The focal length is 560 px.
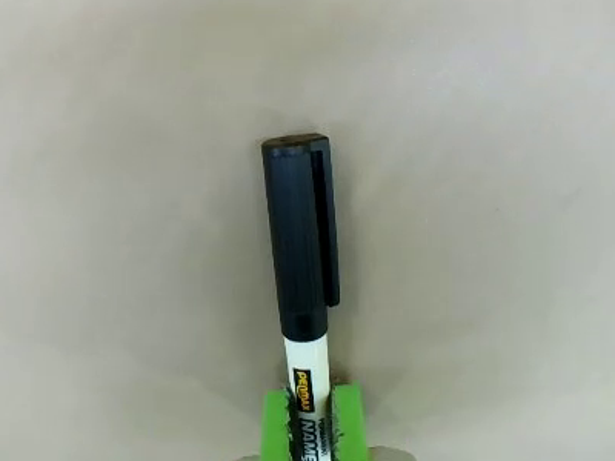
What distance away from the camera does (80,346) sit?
153 mm

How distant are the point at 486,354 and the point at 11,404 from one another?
153 millimetres

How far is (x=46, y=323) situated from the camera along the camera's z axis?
0.495ft

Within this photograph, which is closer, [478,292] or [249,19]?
[249,19]

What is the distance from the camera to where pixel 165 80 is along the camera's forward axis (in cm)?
12.8

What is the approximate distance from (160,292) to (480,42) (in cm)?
10.5

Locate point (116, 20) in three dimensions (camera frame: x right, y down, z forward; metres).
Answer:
(-0.045, -0.051, 0.122)

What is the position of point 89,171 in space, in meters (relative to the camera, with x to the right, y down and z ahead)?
(-0.056, -0.016, 0.135)

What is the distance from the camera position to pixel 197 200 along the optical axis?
13.8 centimetres

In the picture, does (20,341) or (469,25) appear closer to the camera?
(469,25)

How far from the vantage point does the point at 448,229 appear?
140 millimetres

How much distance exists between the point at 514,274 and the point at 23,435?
0.546ft

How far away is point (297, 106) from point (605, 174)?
8.3 centimetres

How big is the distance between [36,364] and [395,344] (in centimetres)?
11.0

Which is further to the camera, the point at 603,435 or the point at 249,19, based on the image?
the point at 603,435

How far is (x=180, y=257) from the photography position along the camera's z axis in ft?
0.47

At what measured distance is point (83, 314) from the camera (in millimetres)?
149

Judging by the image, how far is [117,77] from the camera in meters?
0.13

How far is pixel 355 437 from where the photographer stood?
0.12 meters

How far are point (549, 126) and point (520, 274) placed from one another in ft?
0.13

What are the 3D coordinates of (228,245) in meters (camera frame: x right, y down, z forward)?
(-0.020, 0.004, 0.142)
